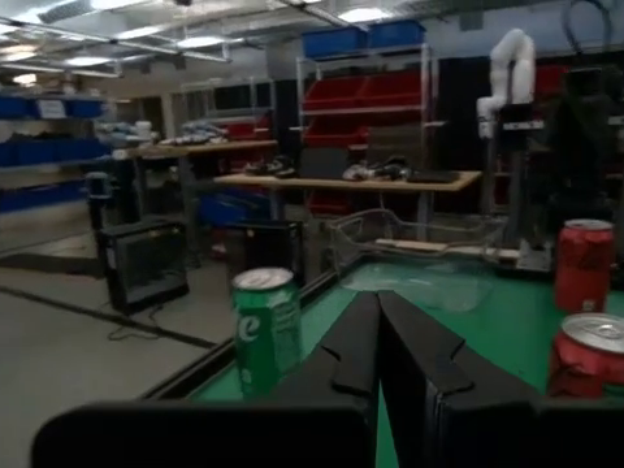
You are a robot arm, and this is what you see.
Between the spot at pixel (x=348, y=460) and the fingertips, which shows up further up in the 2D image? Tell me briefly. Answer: In the 2D image, the fingertips appear further up.
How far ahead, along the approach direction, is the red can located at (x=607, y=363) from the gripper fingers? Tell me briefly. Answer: 0.112 meters or so.
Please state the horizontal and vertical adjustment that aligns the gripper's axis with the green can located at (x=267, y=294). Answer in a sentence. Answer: Move the gripper 0.072 meters to the left and 0.124 meters down.
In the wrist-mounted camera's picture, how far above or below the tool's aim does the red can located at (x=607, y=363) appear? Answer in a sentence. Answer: Shift 0.099 meters down to line up.
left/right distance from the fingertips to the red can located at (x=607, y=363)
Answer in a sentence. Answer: I'd say 0.152 meters to the right.
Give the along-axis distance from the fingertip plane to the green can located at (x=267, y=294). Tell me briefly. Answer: The green can located at (x=267, y=294): 0.247 meters.
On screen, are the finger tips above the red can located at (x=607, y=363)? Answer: Yes.
